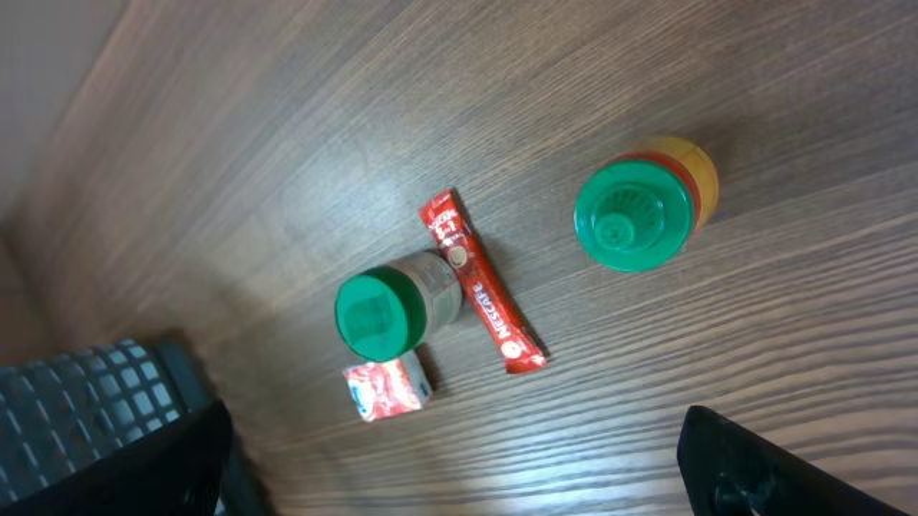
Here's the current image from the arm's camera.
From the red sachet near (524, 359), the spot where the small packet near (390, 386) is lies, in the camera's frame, 109 mm to the left, 35 mm down and 48 mm forward.
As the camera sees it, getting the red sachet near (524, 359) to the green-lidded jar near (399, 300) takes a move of 90 mm to the left, 50 mm up and 48 mm back.
